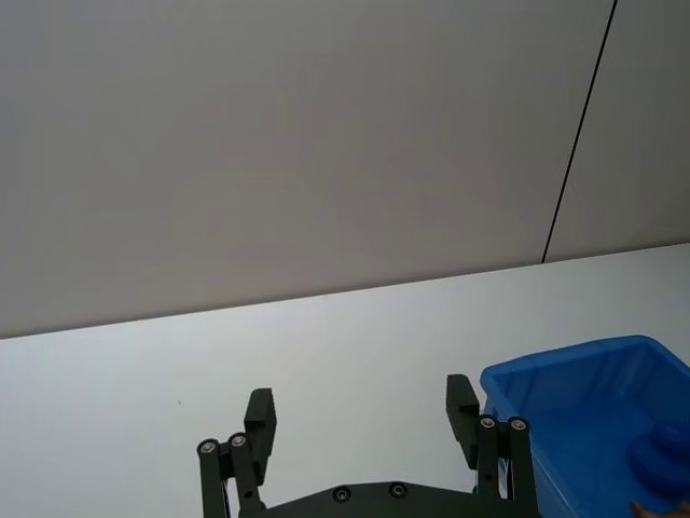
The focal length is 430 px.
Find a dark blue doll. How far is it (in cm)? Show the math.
Pixel: (660, 458)
Edge pixels: (658, 423), (658, 495)
Span in pixels = 495 − 423 = 72 px
Physical span ≈ 5.3 cm
Depth = focal length × physical span ÷ span in pixels = 430 × 5.3 ÷ 72 = 31.7 cm
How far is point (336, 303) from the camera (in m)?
0.53
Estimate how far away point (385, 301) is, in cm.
53.5
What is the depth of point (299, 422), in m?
0.39
